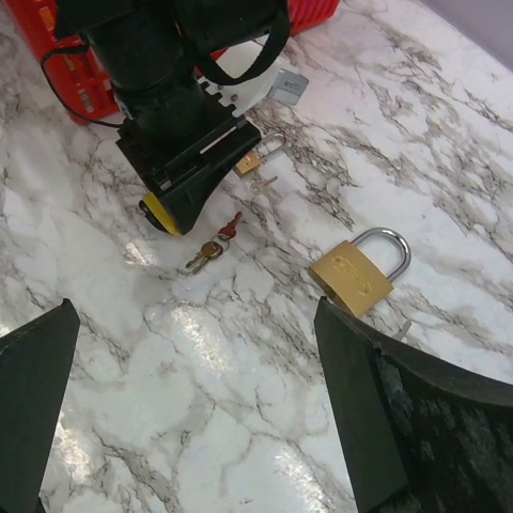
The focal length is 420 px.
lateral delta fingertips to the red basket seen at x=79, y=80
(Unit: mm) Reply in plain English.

Measured sideways from the fingers, the position of the red basket seen at x=79, y=80 is 128 mm left.

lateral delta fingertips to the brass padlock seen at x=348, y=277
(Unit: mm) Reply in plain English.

Measured sideways from the fingers, the position of the brass padlock seen at x=348, y=277 is 138 mm right.

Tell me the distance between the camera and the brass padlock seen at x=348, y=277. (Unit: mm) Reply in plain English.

The z-distance from the camera to the brass padlock seen at x=348, y=277 is 400 mm.

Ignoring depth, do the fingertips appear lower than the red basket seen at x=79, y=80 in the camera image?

Yes.

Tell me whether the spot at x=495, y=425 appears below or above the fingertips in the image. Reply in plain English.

In the image, the spot at x=495, y=425 is below the fingertips.

